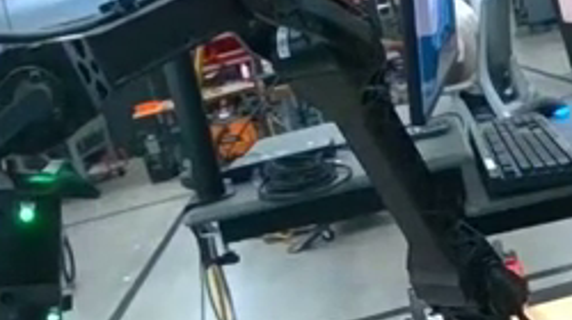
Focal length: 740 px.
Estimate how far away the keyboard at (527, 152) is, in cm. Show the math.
True size ≈ 15.1 cm
Opposite edges: (478, 162), (568, 145)
Size in pixels = √((568 − 478)² + (162 − 145)²) = 92 px
Depth = focal length × true size / size in pixels = 740 × 15.1 / 92 = 121.5 cm
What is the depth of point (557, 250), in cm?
316.5
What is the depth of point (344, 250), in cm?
394.5
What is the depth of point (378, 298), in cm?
322.6
